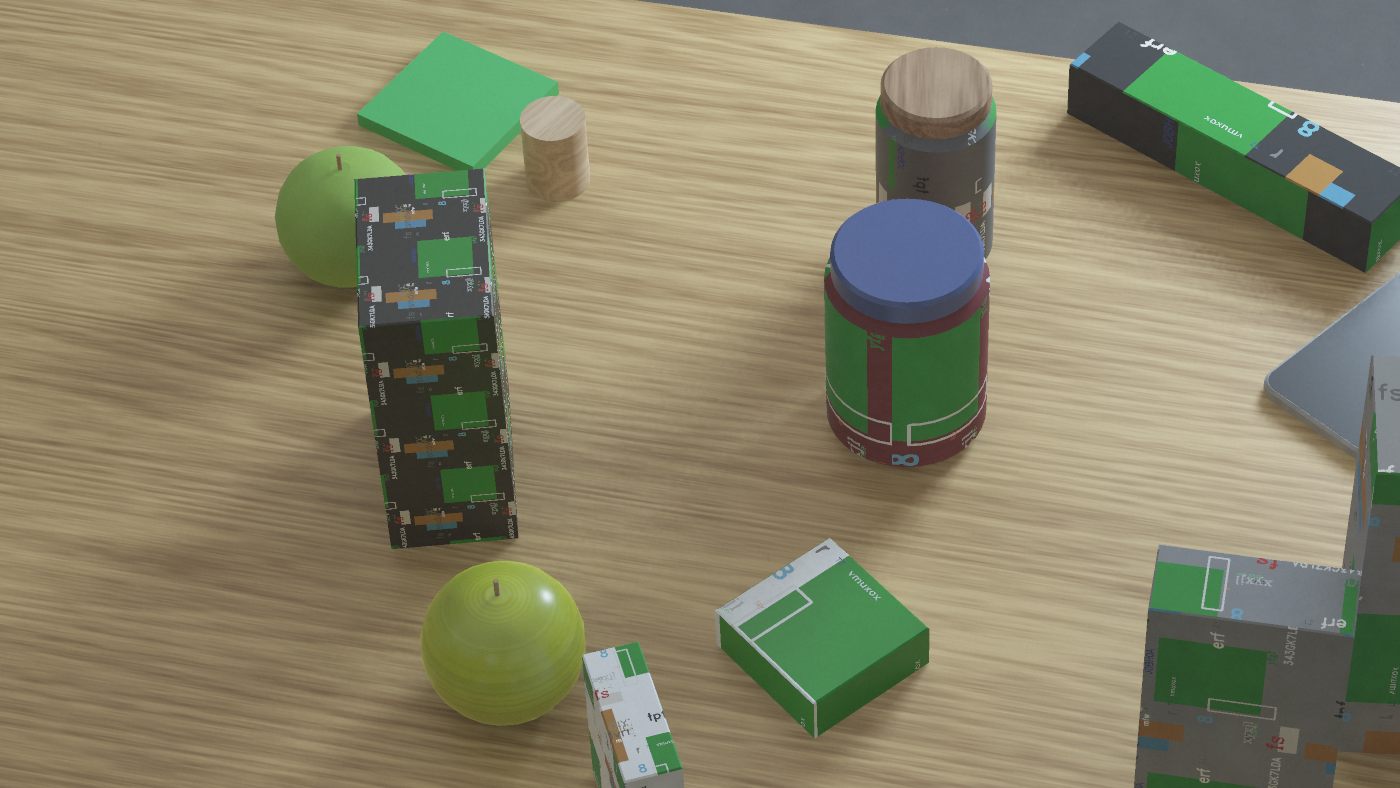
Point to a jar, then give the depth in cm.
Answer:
[906, 333], 184.0 cm

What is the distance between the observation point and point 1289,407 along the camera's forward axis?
1.929 metres

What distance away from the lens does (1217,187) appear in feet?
6.691

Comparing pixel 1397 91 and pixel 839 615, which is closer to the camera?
pixel 839 615

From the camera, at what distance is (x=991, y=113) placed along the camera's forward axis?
1.944 metres

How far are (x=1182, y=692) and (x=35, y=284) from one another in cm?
70.7

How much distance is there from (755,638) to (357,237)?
10.72 inches

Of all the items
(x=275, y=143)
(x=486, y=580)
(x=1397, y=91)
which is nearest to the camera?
(x=486, y=580)

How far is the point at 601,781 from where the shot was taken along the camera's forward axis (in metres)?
1.768

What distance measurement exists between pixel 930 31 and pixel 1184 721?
1.869 metres

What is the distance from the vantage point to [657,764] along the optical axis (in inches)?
66.31

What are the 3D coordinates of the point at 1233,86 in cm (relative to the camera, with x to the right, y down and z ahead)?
(29.0, -16.7, 204.5)

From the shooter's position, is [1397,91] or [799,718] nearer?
[799,718]

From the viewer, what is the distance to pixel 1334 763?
66.02 inches

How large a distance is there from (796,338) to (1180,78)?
26.4 centimetres

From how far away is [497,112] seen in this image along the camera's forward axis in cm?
209.6

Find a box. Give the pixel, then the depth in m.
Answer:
(1238, 145), 2.014 m

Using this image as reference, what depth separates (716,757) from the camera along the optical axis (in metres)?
1.798

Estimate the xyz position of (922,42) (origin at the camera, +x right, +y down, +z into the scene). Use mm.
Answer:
(126, -200, 2135)
